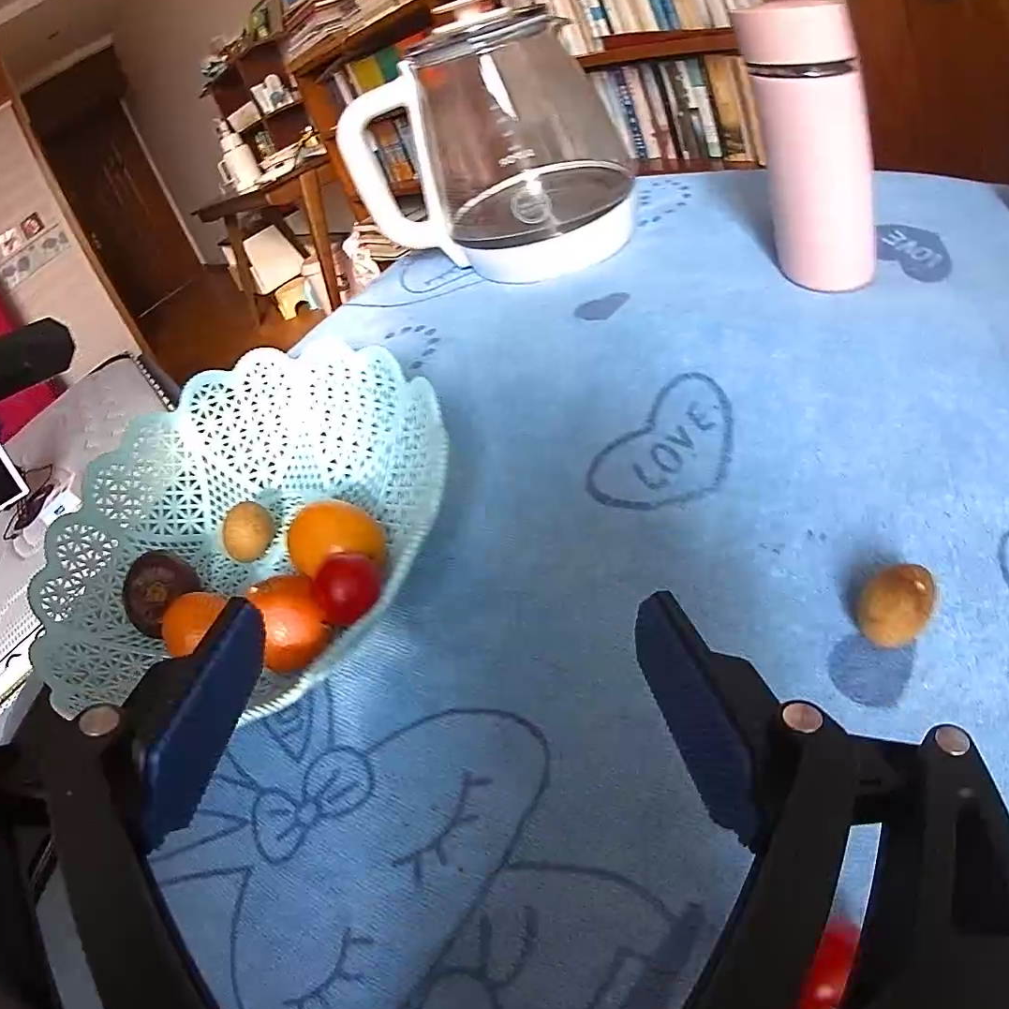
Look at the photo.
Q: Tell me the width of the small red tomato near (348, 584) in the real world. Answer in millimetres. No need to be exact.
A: The small red tomato near (348, 584) is roughly 23 millimeters across.
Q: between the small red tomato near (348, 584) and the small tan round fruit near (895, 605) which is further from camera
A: Of the small red tomato near (348, 584) and the small tan round fruit near (895, 605), the one sitting further away is the small red tomato.
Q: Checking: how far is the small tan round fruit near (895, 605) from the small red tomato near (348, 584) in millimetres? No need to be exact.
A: Measured point to point, the small tan round fruit near (895, 605) and the small red tomato near (348, 584) are 178 millimeters apart.
